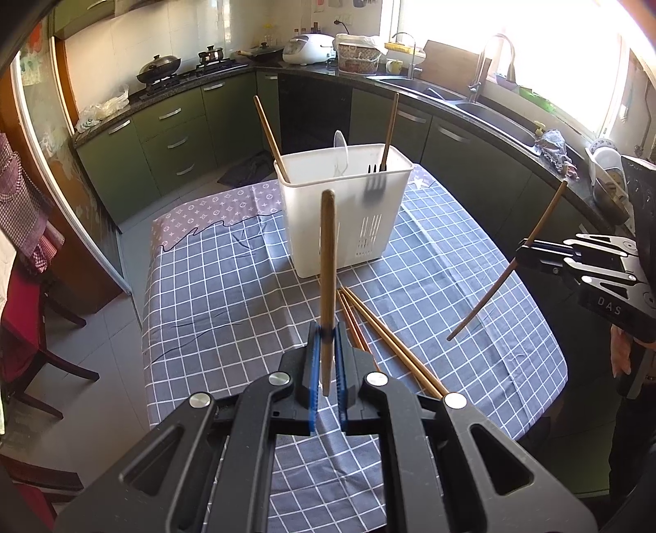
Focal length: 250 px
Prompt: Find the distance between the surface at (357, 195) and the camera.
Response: 0.250 m

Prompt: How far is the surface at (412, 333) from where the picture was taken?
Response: 0.300 m

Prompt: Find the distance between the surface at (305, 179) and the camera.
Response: 0.275 m

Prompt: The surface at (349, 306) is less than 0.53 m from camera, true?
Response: Yes

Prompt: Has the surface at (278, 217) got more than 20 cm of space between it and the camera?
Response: Yes

